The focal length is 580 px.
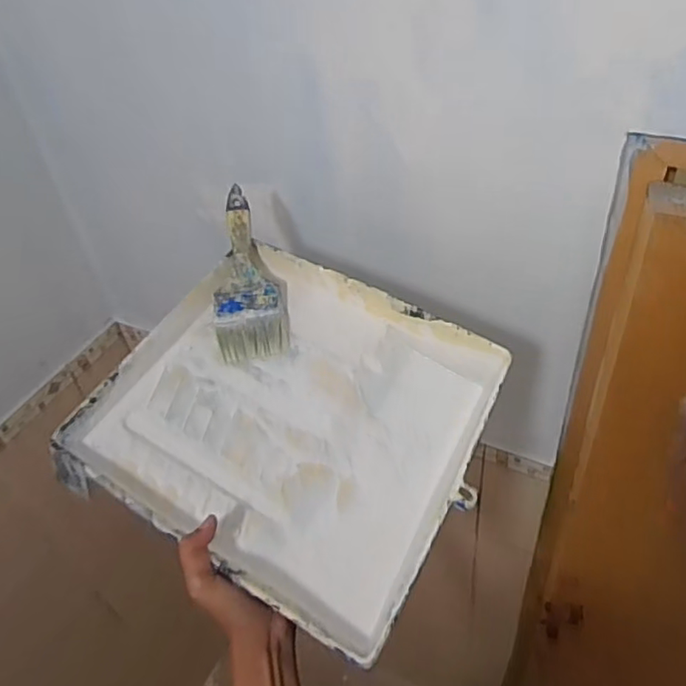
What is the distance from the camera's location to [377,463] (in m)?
0.603

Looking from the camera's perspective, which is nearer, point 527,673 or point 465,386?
point 465,386

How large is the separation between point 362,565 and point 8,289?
800 millimetres

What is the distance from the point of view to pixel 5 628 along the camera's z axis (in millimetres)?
1258

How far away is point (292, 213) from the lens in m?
0.832

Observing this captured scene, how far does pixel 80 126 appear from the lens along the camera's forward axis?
104.1cm

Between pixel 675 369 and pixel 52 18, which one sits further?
pixel 52 18

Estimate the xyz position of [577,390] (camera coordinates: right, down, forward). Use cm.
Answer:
(34.6, 6.2, 84.4)

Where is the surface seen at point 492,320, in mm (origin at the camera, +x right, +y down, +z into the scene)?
(205, -36, 777)

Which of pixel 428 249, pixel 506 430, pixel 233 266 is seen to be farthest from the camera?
pixel 506 430

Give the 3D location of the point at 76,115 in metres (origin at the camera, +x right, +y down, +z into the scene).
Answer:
(-0.466, -0.411, 1.023)

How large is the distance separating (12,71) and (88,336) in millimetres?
553

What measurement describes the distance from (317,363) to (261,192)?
0.343m

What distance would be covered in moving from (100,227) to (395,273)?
692 mm

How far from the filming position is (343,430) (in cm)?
61.4

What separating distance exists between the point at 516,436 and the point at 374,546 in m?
0.594

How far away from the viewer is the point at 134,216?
121.3 cm

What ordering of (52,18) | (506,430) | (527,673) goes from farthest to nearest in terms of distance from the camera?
(527,673), (506,430), (52,18)

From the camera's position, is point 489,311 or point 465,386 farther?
point 489,311

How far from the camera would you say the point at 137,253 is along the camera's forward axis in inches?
49.79

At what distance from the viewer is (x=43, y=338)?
1.168m

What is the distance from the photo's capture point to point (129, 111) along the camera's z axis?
1.086 meters

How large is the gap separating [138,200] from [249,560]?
0.874 meters
